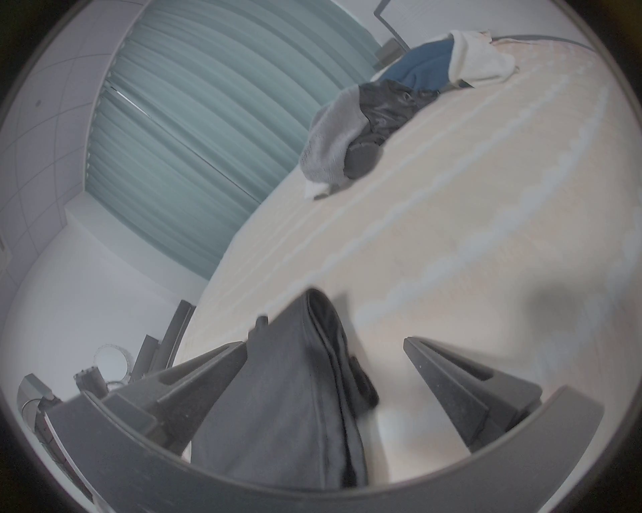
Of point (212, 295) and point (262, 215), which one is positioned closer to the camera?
point (212, 295)

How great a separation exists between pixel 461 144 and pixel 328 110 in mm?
205

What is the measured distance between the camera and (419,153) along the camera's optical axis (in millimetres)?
174

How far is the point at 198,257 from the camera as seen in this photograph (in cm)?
202.6

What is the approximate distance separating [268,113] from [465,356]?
5.305 ft

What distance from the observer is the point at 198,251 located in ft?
6.454

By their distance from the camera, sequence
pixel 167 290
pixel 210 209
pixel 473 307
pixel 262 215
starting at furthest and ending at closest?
pixel 167 290, pixel 210 209, pixel 262 215, pixel 473 307

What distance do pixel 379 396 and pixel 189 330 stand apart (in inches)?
39.19

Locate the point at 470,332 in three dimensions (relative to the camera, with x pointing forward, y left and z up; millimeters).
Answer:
(65, -74, -37)

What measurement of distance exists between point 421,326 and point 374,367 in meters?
0.037

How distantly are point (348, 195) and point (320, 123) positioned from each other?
124 millimetres

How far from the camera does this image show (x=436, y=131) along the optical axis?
0.562 feet

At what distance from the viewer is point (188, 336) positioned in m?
0.679

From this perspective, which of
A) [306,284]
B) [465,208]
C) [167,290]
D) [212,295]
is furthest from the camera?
[167,290]

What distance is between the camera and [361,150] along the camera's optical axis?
0.745 ft

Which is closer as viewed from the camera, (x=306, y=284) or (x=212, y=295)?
(x=306, y=284)

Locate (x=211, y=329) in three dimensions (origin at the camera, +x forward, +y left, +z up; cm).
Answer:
(40.6, 29.9, -19.7)

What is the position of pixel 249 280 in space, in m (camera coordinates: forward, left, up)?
(0.363, 0.156, -0.052)

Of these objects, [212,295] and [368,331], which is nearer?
[368,331]

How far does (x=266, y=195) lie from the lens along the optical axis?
1.548m

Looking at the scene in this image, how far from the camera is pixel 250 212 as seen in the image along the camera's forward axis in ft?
5.436

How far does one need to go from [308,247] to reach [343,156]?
142 millimetres

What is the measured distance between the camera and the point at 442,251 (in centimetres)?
10.0
